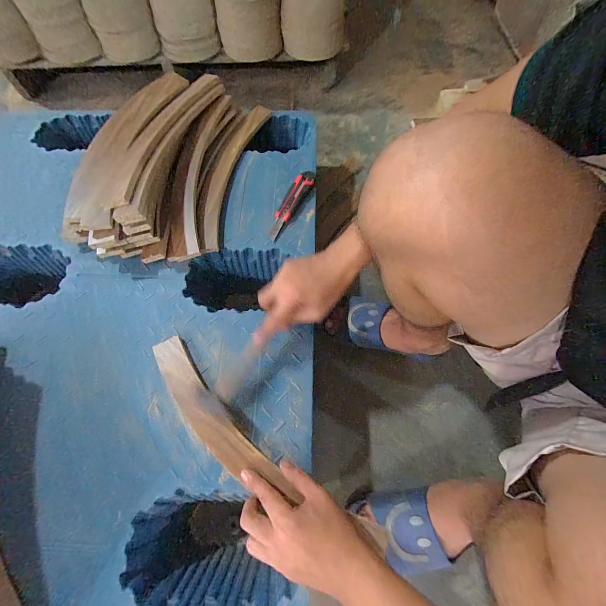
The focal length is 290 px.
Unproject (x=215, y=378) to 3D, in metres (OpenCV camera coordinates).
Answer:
(-0.143, 0.123, 0.472)

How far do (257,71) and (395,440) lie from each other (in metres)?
1.162

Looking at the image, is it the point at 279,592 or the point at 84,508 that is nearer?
the point at 279,592

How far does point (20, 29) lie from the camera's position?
831 millimetres

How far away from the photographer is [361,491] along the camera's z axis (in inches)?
20.16

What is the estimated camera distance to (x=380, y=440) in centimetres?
56.9

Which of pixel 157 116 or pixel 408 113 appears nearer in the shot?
pixel 157 116

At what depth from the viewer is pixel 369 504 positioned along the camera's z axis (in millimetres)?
495

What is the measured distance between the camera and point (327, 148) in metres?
0.868

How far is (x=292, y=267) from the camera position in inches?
16.94

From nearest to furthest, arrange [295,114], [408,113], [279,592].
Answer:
[279,592], [295,114], [408,113]

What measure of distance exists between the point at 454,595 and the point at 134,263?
807mm

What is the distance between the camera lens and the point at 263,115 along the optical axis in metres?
0.710

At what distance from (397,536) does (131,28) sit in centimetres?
135.6

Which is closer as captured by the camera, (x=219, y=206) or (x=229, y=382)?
(x=229, y=382)

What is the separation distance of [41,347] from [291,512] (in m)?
0.509

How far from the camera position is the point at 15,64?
0.901 m

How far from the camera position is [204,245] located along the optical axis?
56.4cm

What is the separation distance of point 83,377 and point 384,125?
1002 mm

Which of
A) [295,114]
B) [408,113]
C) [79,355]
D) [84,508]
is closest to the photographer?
[84,508]

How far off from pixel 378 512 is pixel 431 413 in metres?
0.208

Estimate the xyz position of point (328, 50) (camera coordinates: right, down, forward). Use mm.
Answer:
(103, -1020, 1166)

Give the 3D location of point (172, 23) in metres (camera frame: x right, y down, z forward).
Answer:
(-0.356, -0.763, 0.789)
